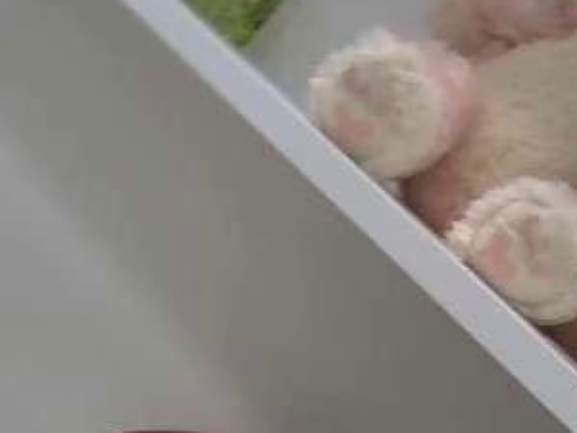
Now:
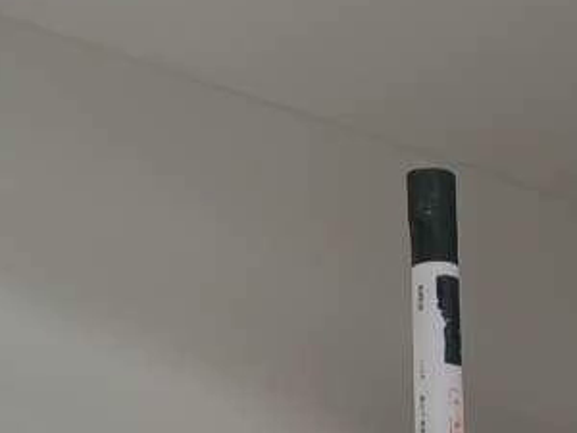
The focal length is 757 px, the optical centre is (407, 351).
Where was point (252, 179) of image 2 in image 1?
[266, 198]
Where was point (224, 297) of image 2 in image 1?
[214, 283]
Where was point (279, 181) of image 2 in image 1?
[285, 208]
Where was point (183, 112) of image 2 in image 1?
[237, 121]
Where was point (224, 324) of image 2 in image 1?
[206, 304]
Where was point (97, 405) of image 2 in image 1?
[103, 326]
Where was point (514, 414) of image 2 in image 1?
out of view
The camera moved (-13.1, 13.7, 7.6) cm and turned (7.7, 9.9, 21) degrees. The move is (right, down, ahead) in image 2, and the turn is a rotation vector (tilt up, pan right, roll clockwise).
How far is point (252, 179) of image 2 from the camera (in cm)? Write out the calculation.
Match in image 1: (266, 198)
Lens distortion: small
Without the rotation = (266, 198) rotated by (-7.7, -9.9, -21) degrees = (101, 381)
Disparity in y = 381 - 179 = 202 px
Pixels from centre = 381 - 351 = 30 px
Depth = (focal length × move down - pixels from centre × move ahead) / disparity = (757 × 13.7 - 30 × 7.6) / 202 = (10370.9 - 228) / 202 = 10142.9 / 202 = 50.2 cm
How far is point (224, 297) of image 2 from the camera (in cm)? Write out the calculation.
Match in image 1: (214, 283)
Lens distortion: small
Without the rotation = (214, 283) rotated by (-7.7, -9.9, -21) degrees = (75, 485)
Disparity in y = 485 - 297 = 188 px
Pixels from centre = 485 - 351 = 134 px
Depth = (focal length × move down - pixels from centre × move ahead) / disparity = (757 × 13.7 - 134 × 7.6) / 188 = (10370.9 - 1018.4) / 188 = 9352.5 / 188 = 49.7 cm
